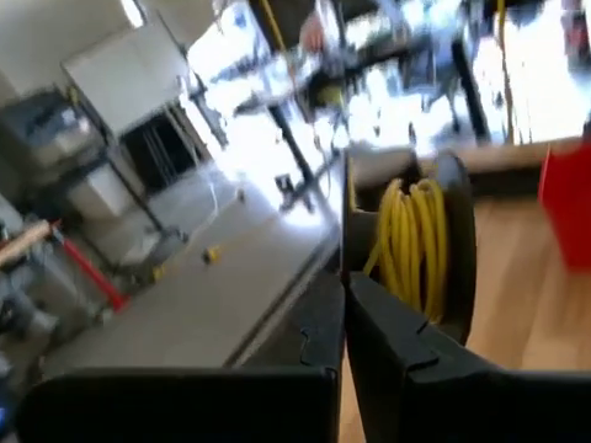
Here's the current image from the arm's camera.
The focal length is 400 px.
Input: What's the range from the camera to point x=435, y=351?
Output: 6 cm from the camera.
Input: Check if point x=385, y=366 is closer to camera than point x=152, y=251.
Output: Yes
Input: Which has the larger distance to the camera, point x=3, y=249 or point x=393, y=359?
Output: Point x=3, y=249 is further.
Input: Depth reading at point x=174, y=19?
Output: I'd say 404 cm.
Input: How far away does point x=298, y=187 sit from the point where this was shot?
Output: That's 339 cm.
